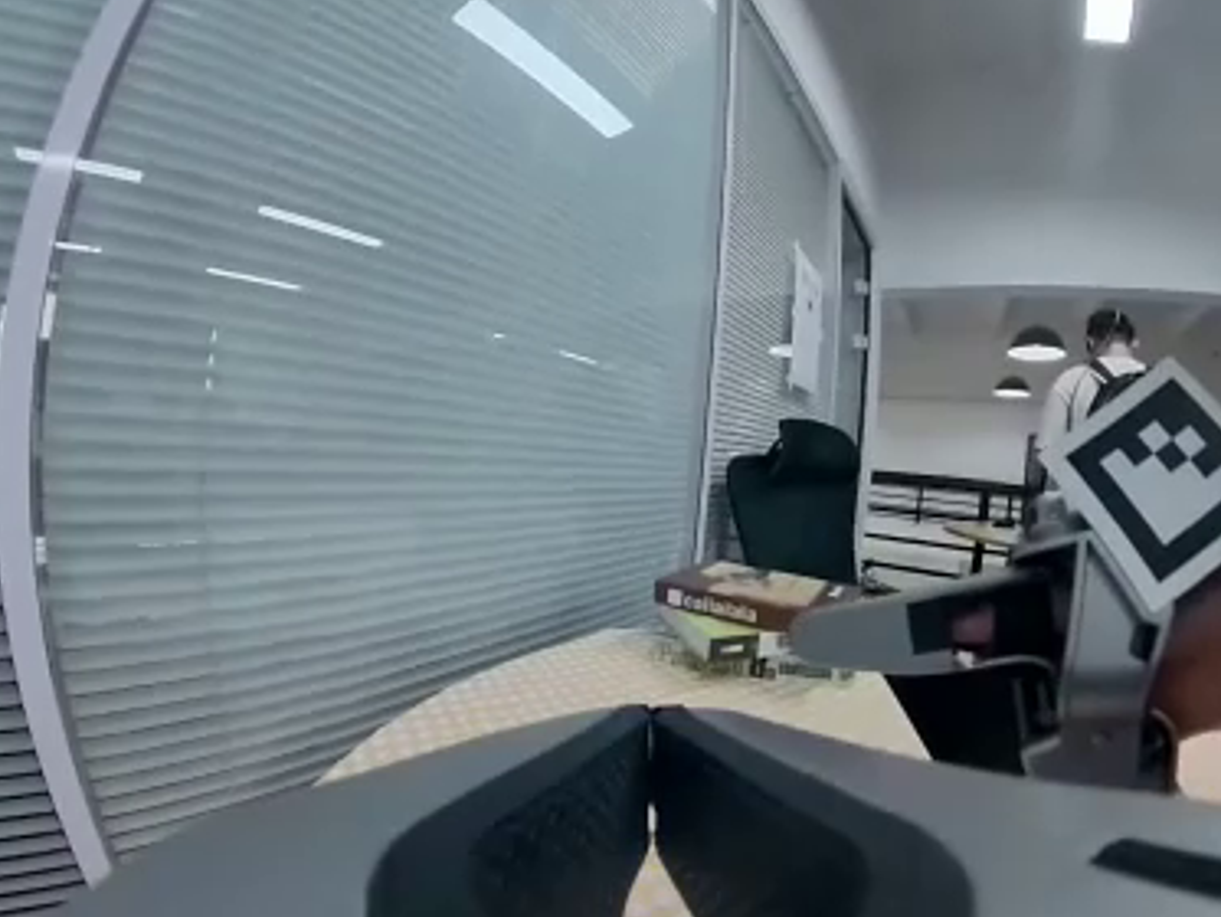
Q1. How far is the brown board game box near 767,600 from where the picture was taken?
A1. Around 56.6 centimeters.

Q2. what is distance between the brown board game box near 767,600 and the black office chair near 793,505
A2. They're about 71.7 centimeters apart.

